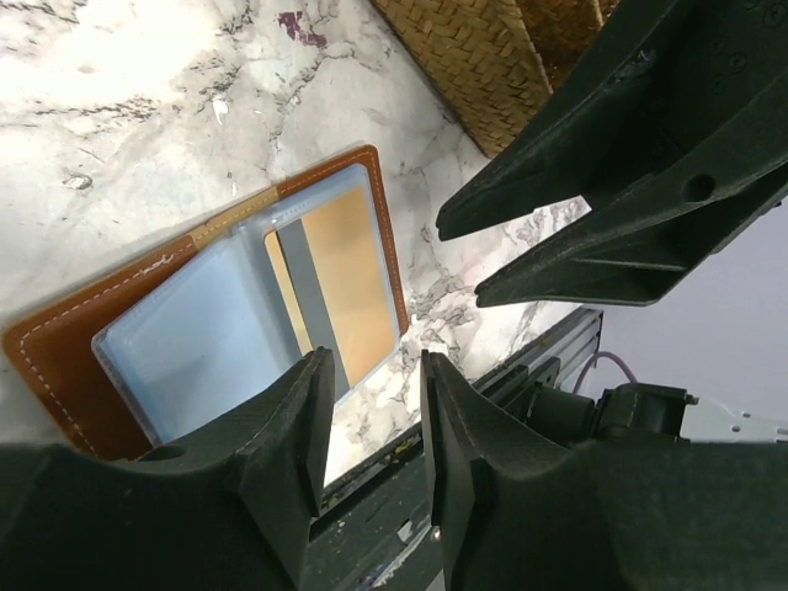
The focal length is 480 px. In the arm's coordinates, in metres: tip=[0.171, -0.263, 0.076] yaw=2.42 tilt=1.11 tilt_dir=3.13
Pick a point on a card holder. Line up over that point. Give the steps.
Card holder: at (47, 345)
Going straight down, the gripper lands at: (263, 333)
Offset right in the picture ≈ -0.065 m
Offset up in the picture ≈ 0.013 m, ignoring height (the point only appears below the landing spot because of the viewpoint)
Picture right, in the arm's axes = (cos(yaw), sin(yaw)) = (cos(2.42), sin(2.42)) = (-0.751, 0.661)
Picture up, in the arm's axes = (-sin(yaw), cos(yaw)) = (-0.661, -0.751)
Move = offset right × picture right + offset up × picture up = -0.065 × (-0.751, 0.661) + 0.013 × (-0.661, -0.751) = (0.040, -0.053) m
Target = tip + move = (0.171, -0.263) + (0.040, -0.053) = (0.211, -0.316) m
Length of the move = √(0.040² + (-0.053)²) = 0.066 m
Lined up before the move (within 0.02 m)? 0.066 ≥ 0.02, so no
